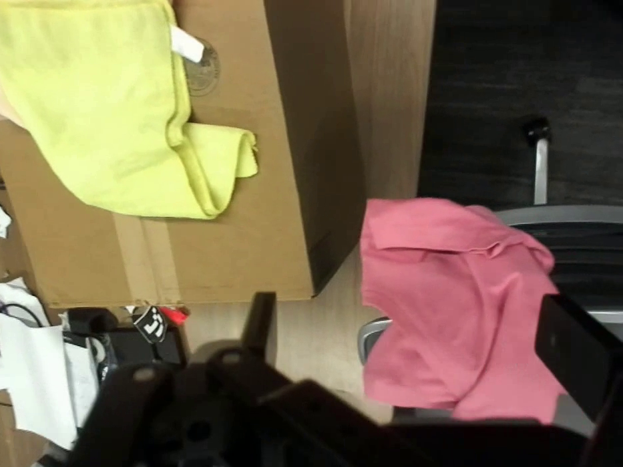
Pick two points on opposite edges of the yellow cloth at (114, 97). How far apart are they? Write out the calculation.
Real size ≈ 15.2 cm
Endpoints: (39, 146), (179, 56)
Apparent size = sqrt((179 - 39)^2 + (146 - 56)^2) = 166 px
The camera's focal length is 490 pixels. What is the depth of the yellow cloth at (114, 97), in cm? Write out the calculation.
Depth = focal length * real size / apparent size = 490 * 15.2 / 166 = 44.9 cm
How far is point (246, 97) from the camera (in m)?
0.437
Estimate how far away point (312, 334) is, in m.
0.807
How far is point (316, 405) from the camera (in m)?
0.091
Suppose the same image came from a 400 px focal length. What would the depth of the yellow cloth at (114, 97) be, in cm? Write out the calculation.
Depth = focal length * real size / apparent size = 400 * 15.2 / 166 = 36.6 cm
